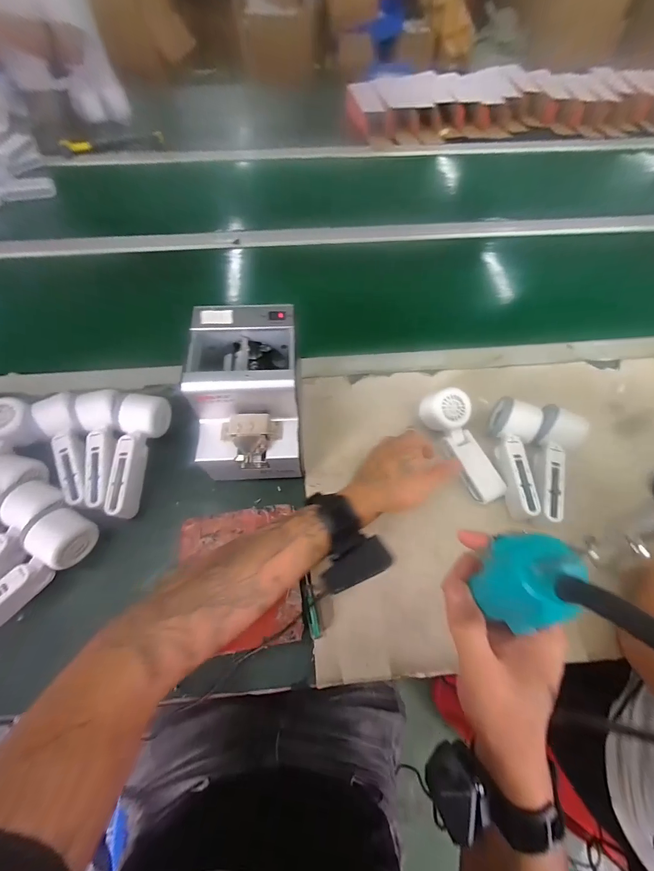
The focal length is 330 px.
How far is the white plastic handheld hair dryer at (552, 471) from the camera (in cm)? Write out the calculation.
Opposite edges: (574, 413), (543, 519)
Real span ≈ 14.6 cm
Span in pixels = √((574 - 543)² + (519 - 413)²) = 110 px
Depth = focal length × real span / span in pixels = 330 × 14.6 / 110 = 43.8 cm
